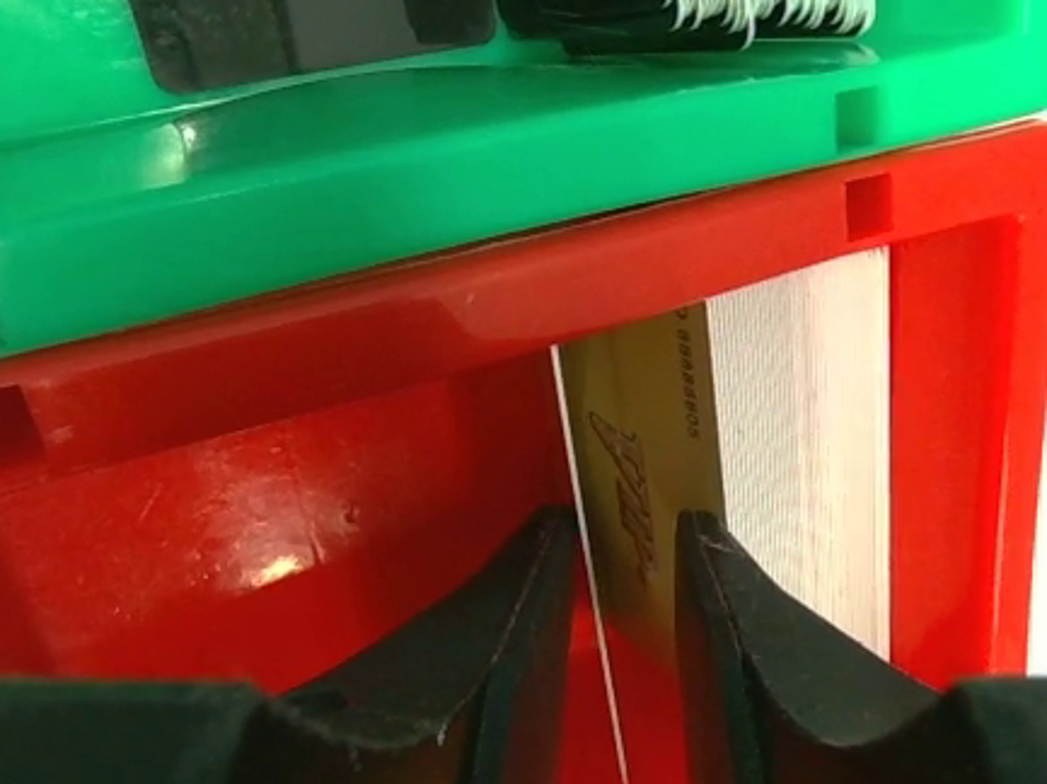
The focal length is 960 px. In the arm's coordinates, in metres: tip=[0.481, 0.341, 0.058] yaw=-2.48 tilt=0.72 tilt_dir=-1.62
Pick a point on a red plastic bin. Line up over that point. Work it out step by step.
Red plastic bin: pixel (235, 490)
Where the gripper would land: (528, 455)
Offset right in the image ~ -0.051 m
Offset up in the image ~ 0.003 m
Image right, in the arm's axes = (cos(yaw), sin(yaw)) = (cos(-2.48), sin(-2.48)) = (-0.789, -0.614)
Image up, in the arm's axes = (-sin(yaw), cos(yaw)) = (0.614, -0.789)
Move = offset right * image right + offset up * image up = -0.051 * (-0.789, -0.614) + 0.003 * (0.614, -0.789) = (0.042, 0.029) m
Goal = tip + move = (0.481, 0.341) + (0.042, 0.029) = (0.523, 0.370) m
Length of the move = sqrt(0.042**2 + 0.029**2) = 0.051 m
Lined up already (within 0.02 m)? 0.051 >= 0.02, so no
